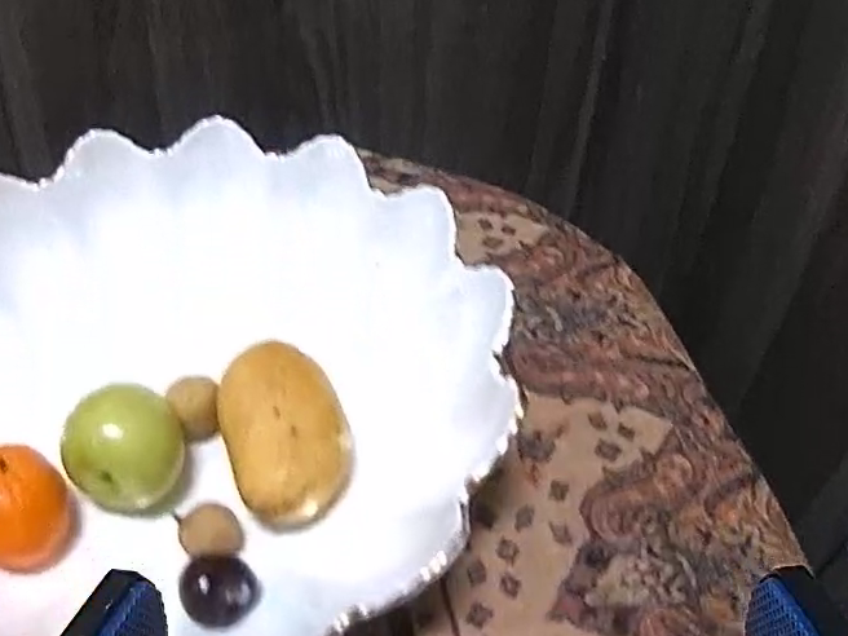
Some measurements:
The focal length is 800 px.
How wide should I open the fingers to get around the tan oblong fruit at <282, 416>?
Maybe 4.6 cm.
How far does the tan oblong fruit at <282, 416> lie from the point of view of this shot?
That's 29.2 cm.
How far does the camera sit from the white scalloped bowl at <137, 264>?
I'd say 36.9 cm.
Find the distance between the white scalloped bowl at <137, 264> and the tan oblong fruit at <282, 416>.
approx 13.7 cm
